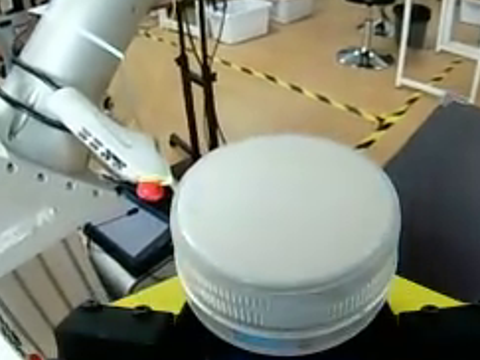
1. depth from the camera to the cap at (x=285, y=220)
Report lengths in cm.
7.5 cm
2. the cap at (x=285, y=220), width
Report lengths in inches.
1.6 in
